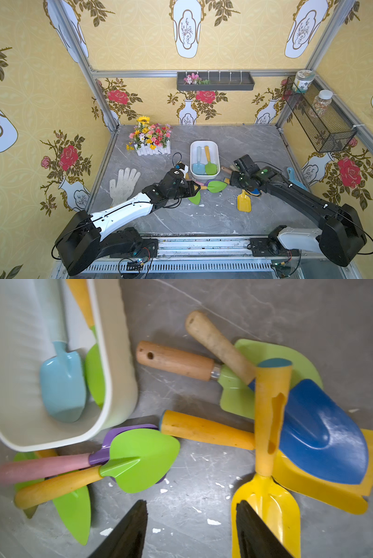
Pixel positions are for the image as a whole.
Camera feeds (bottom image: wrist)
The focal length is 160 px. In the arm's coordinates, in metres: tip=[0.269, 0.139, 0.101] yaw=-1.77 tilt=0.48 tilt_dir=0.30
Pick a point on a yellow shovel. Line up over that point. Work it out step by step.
Yellow shovel: at (273, 503)
Spot straight below the gripper: (207, 459)
Error right in the picture ≈ 0.072 m
Error up in the picture ≈ -0.039 m
Picture right, in the arm's axes = (cos(yaw), sin(yaw)) = (cos(-1.77), sin(-1.77)) = (-0.198, -0.980)
Picture up, in the arm's axes = (-sin(yaw), cos(yaw)) = (0.980, -0.198)
Move = error right × picture right + error up × picture up = 0.072 × (-0.198, -0.980) + (-0.039) × (0.980, -0.198) = (-0.052, -0.063) m
New position = tip + move = (0.269, 0.139) + (-0.052, -0.063) = (0.217, 0.076) m
Distance to move = √((-0.052)² + (-0.063)²) = 0.082 m
Already lined up (within 0.02 m)? 0.082 ≥ 0.02, so no
